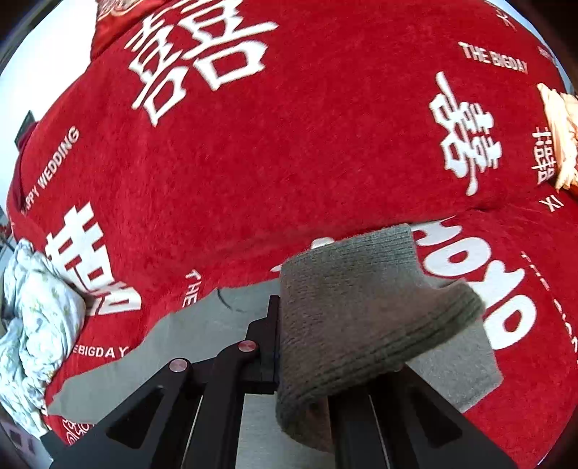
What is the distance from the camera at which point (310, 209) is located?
0.965ft

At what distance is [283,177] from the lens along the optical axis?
0.914ft

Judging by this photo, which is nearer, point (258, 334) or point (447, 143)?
point (258, 334)

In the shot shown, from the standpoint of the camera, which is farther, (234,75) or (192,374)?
(234,75)

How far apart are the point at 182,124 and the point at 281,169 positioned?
0.16 m

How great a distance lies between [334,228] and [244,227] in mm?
130

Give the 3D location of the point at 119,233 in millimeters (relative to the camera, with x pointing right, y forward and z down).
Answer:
(-330, 355, -26)

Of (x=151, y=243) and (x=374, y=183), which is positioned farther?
(x=151, y=243)

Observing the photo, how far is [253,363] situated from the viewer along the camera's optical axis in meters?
0.07

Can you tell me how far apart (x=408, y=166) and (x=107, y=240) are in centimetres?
58.0

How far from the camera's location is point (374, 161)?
263 mm

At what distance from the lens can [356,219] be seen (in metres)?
0.30

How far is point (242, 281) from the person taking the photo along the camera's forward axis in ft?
1.23

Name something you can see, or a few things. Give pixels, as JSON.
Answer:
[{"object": "pale orange cloth", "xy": [559, 133]}]

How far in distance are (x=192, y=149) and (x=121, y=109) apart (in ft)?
0.61

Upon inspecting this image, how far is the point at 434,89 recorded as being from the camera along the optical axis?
0.724 ft

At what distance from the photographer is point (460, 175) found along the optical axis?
0.26 m

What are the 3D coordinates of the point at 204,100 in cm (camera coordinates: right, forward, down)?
(-10.8, 24.2, -19.9)
